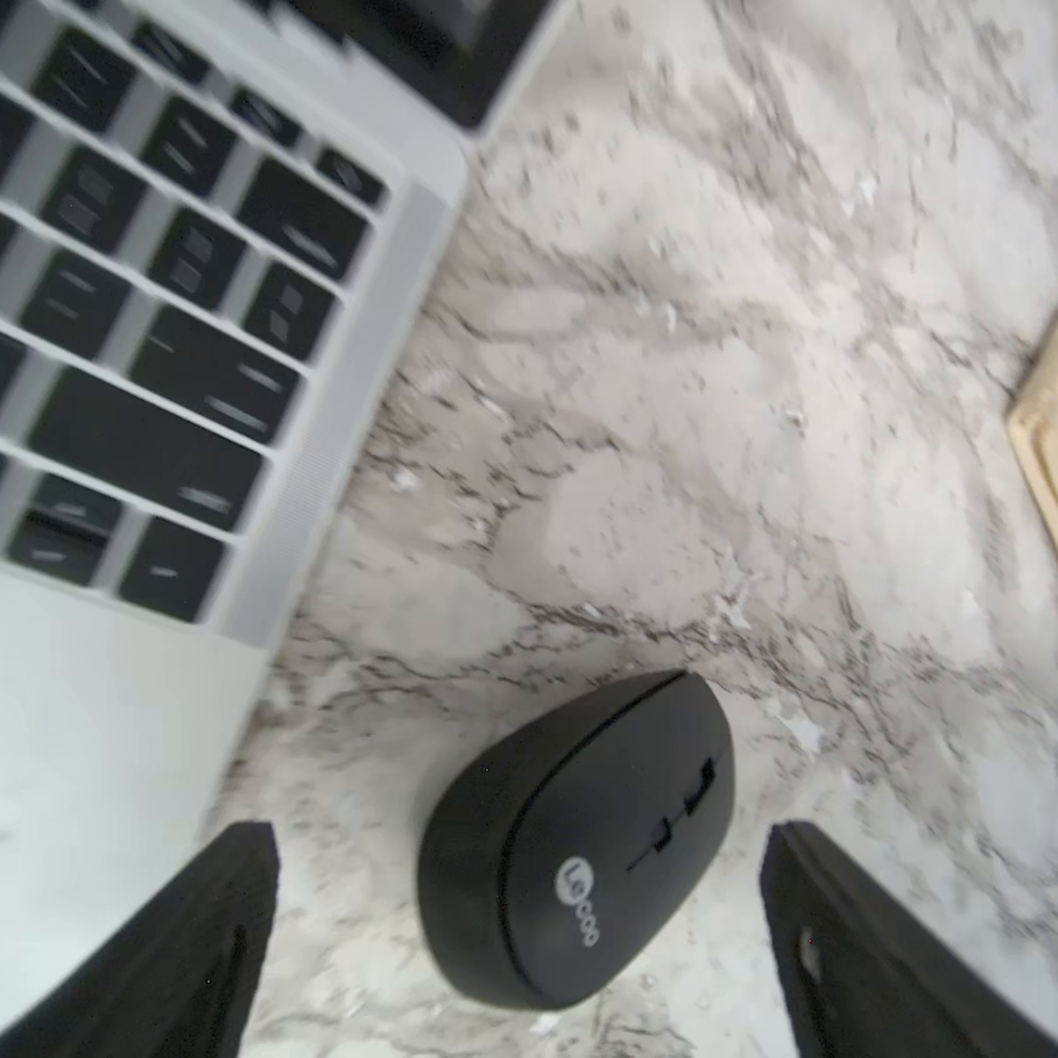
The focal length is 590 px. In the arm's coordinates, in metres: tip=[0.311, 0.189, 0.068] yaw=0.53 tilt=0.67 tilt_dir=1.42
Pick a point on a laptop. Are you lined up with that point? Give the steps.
Laptop: at (51, 244)
Where the gripper would land if lowered straight down: (419, 753)
Gap right in the image ≈ -0.076 m
Gap up in the image ≈ 0.100 m
Image right, in the arm's axes = (cos(yaw), sin(yaw)) = (cos(0.53), sin(0.53)) = (0.863, 0.506)
Image up, in the arm's axes = (-sin(yaw), cos(yaw)) = (-0.506, 0.863)
Move = gap right · image right + gap up · image up = -0.076 · (0.863, 0.506) + 0.100 · (-0.506, 0.863) = (-0.116, 0.048) m
Goal = tip + move = (0.311, 0.189) + (-0.116, 0.048) = (0.195, 0.237) m
Length of the move = √((-0.116)² + 0.048²) = 0.126 m
Lined up (within 0.02 m)? 0.126 ≥ 0.02, so no
